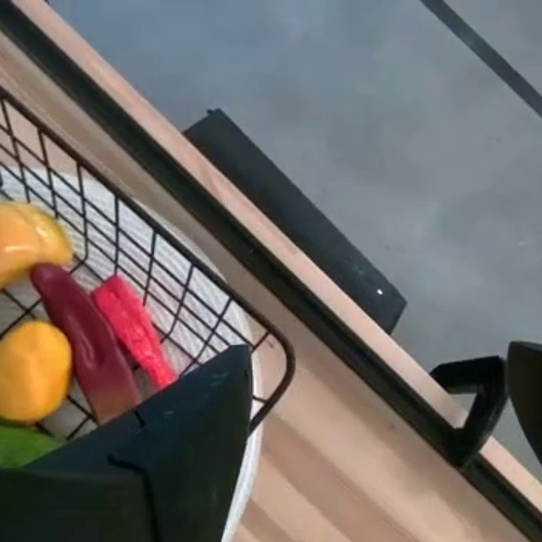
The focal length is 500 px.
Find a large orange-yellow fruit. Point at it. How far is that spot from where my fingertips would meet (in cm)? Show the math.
Where the fingertips would meet: at (385, 364), depth ≈ 10.9 cm
Large orange-yellow fruit: at (26, 370), depth ≈ 31.3 cm
Forward = object depth - fingertip depth = 31.3 - 10.9 = 20.4 cm
Right of the fingertips ≈ -20.6 cm
Down from the fingertips ≈ 3.9 cm
Straight-line distance = √(forward² + right² + down²) = √(20.4² + (-20.6)² + 3.9²) = 29.3 cm
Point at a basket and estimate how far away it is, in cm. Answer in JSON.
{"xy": [184, 285], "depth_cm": 36.1}
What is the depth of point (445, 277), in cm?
146.2
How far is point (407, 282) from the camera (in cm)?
142.2
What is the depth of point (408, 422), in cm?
42.1
